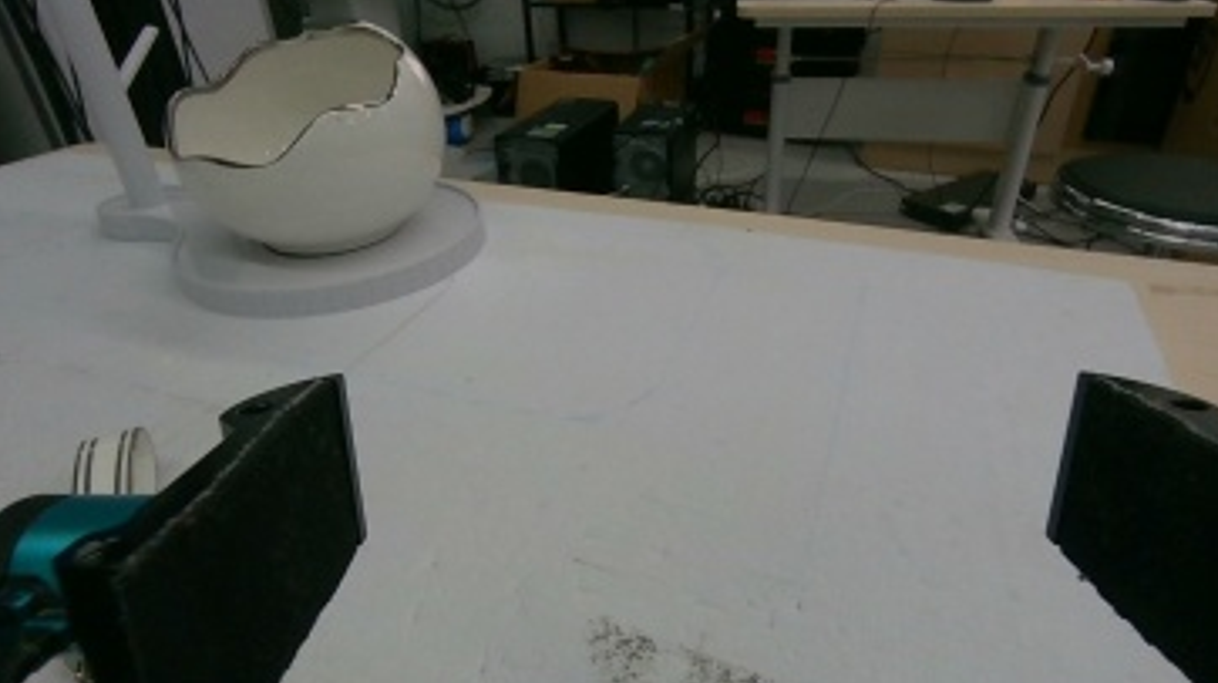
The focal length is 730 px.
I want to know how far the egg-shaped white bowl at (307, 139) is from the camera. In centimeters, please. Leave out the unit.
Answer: 32.6
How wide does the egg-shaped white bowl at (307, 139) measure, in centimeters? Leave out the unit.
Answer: 12.6
